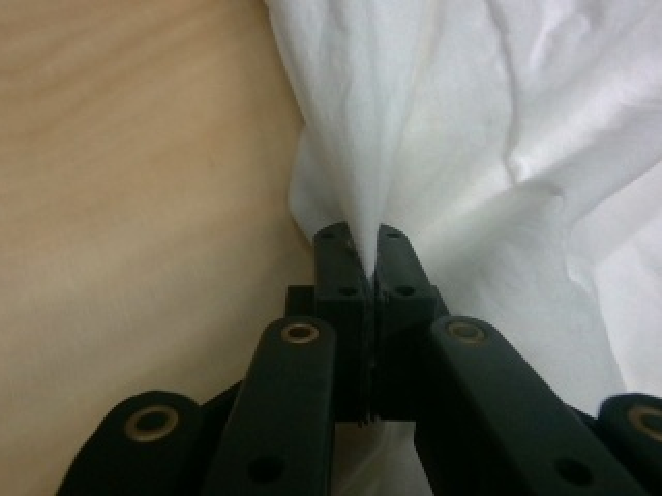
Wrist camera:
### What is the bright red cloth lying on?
The cloth is white, on a wood-like surface.

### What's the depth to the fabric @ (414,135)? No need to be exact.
It's 13 cm away.

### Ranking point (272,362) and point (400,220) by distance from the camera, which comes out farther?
Point (400,220) is further.

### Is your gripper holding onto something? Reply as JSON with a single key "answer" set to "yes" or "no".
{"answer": "yes"}

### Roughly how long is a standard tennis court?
A standard tennis court is about 23.8 metres long.

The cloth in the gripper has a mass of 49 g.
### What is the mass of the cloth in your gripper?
The cloth has a mass of 49 g.

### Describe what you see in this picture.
A black gripper is pinching a piece of wrinkled white cloth above a light brown, wood-like surface.

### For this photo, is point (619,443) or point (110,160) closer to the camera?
Point (619,443) is nearer the lens.

